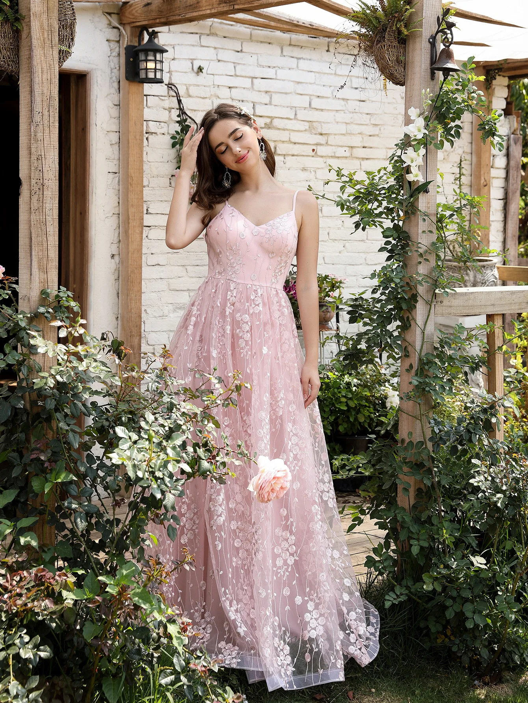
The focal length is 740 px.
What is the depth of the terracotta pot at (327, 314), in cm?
432.4
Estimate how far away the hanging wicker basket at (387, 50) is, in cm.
251.8
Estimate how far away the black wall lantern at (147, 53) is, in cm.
378.7
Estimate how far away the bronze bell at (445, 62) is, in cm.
241.4
